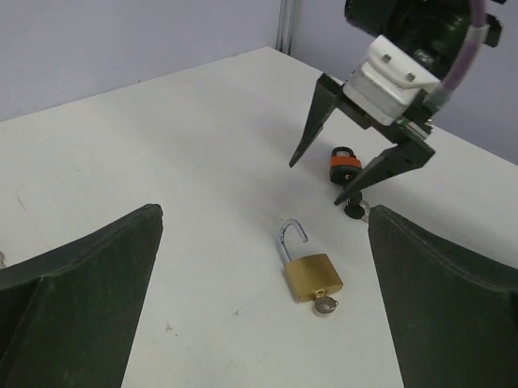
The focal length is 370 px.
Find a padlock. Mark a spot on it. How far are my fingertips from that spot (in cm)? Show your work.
Where the fingertips would meet: at (263, 213), depth ≈ 14.9 cm
Padlock: at (313, 279), depth ≈ 35.3 cm
Ahead = object depth - fingertip depth = 35.3 - 14.9 = 20.4 cm
Right of the fingertips ≈ 4.3 cm
Down from the fingertips ≈ 9.0 cm
Distance = √(ahead² + right² + down²) = √(20.4² + 4.3² + 9.0²) = 22.7 cm
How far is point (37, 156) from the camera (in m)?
0.484
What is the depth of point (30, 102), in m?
0.552
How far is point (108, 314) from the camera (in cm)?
10.2
